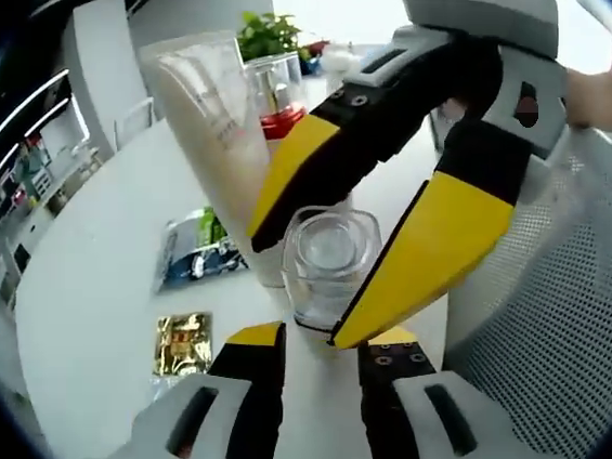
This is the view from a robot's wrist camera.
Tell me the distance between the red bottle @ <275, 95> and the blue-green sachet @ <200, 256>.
roughly 7.1 inches
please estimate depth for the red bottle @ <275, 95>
roughly 4.5 inches
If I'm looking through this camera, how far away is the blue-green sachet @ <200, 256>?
roughly 9.0 inches
